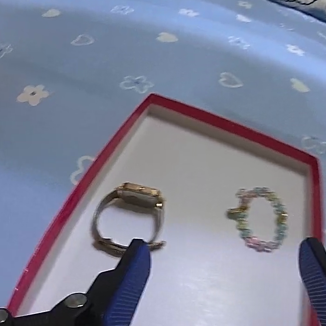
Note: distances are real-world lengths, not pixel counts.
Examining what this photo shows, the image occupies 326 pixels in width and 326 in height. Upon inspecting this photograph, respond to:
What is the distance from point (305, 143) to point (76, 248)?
1.006 feet

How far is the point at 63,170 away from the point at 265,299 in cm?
21.8

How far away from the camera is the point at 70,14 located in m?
0.493

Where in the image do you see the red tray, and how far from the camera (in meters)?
(313, 204), 0.268 meters

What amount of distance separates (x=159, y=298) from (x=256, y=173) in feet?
0.571

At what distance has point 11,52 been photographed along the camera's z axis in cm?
39.1

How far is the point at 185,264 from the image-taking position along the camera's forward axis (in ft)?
0.737

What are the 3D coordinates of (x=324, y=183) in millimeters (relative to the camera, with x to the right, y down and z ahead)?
(196, 25, 311)

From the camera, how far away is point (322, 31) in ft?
2.352

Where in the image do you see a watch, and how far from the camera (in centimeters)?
(129, 218), 24.6 centimeters

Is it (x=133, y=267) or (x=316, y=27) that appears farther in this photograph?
(x=316, y=27)

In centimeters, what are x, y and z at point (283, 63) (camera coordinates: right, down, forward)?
(22.4, -19.6, 49.5)

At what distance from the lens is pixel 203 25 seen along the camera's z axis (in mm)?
537

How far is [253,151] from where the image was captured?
12.75 inches

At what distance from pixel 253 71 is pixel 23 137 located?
364 mm

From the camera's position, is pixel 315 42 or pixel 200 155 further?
pixel 315 42

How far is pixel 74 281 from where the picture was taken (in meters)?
0.201

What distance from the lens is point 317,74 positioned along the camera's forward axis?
1.638ft
